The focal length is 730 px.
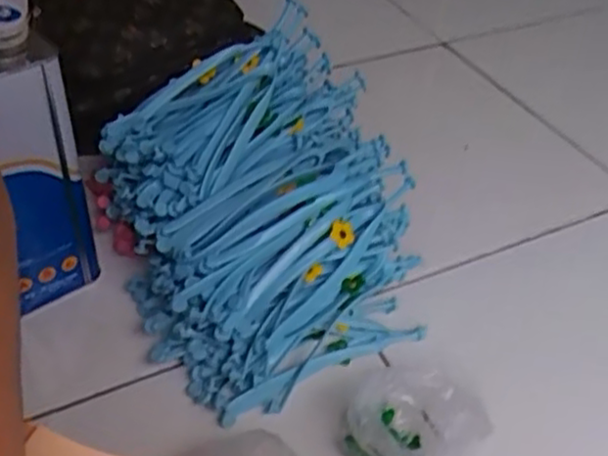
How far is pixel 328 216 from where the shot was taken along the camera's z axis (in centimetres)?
61.5

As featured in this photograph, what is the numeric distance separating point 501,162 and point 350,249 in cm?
34.3

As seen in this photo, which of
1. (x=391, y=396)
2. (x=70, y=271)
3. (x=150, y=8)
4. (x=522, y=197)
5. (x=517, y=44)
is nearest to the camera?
(x=391, y=396)

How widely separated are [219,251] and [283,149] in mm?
123

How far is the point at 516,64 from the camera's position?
3.505ft

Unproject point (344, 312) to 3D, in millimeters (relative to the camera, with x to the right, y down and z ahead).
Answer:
(35, 74, 637)

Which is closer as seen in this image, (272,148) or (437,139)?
(272,148)

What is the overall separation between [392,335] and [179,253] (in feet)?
0.666

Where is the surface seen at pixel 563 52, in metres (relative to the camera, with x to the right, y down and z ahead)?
(0.385, -0.261, 1.077)

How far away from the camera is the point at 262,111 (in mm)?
650

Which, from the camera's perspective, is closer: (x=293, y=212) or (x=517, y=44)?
(x=293, y=212)

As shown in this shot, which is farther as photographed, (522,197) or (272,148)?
(522,197)

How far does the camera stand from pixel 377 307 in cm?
66.2

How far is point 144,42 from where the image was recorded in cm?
74.8

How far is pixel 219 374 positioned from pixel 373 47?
0.743 meters

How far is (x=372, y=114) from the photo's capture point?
92.4 cm

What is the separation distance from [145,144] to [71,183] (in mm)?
71

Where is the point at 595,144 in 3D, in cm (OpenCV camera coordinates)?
(44.4, -12.7, 110.5)

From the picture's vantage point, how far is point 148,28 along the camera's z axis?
0.755 metres

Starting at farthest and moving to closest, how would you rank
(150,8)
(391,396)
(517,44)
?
(517,44) > (150,8) > (391,396)

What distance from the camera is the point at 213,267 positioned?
1.951 ft

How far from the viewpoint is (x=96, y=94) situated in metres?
0.741

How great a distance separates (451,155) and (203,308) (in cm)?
43.4
